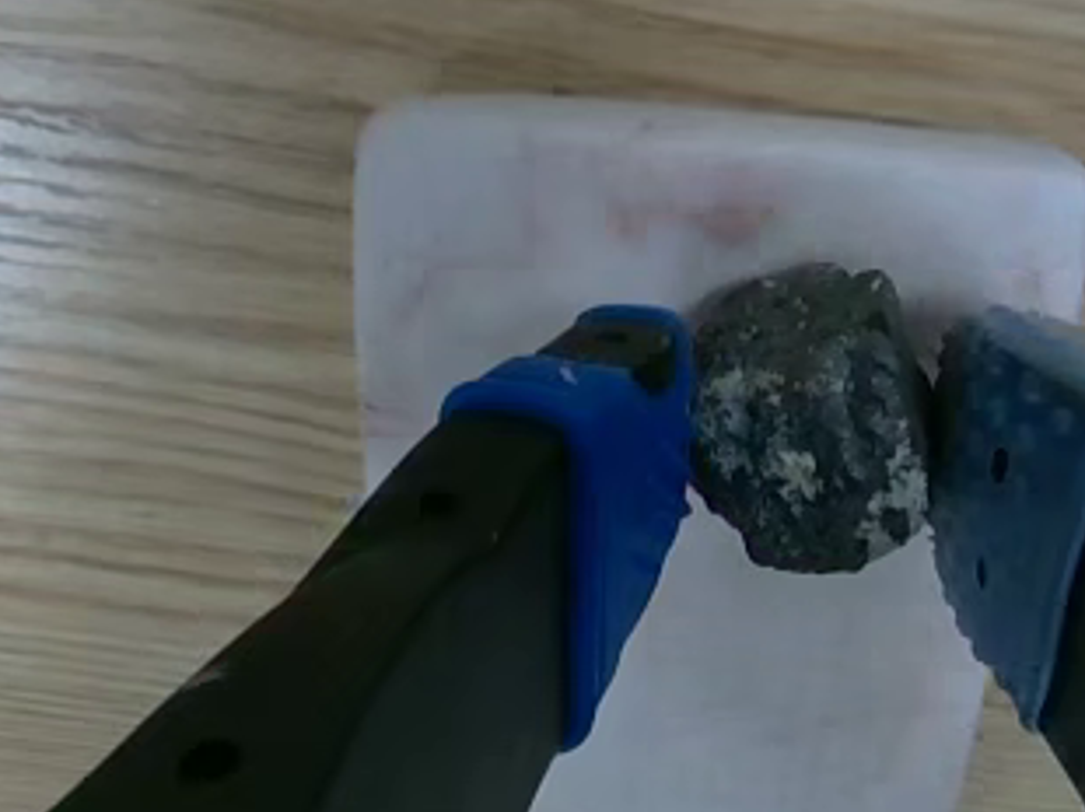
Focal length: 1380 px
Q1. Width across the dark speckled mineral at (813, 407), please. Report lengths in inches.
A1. Maybe 0.9 in.

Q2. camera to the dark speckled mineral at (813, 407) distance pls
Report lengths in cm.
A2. I'd say 12.7 cm.

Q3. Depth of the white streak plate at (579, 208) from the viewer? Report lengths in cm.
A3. The camera is 12.1 cm from the white streak plate at (579, 208).

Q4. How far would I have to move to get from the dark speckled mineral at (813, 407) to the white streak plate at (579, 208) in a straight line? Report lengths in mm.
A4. Somewhere around 28 mm.

